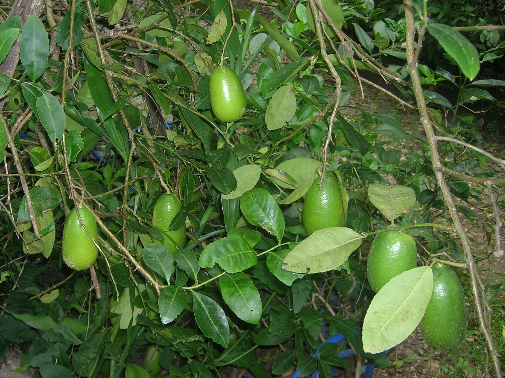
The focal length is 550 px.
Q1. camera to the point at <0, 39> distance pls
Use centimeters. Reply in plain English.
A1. Roughly 57.1 centimeters from the viewpoint.

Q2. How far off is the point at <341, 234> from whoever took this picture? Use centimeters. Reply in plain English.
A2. Close to 52.1 centimeters.

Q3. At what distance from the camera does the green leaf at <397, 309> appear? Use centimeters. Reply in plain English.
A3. That's 45.1 centimeters.

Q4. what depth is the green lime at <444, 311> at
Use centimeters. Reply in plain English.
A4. Roughly 49.3 centimeters from the viewpoint.

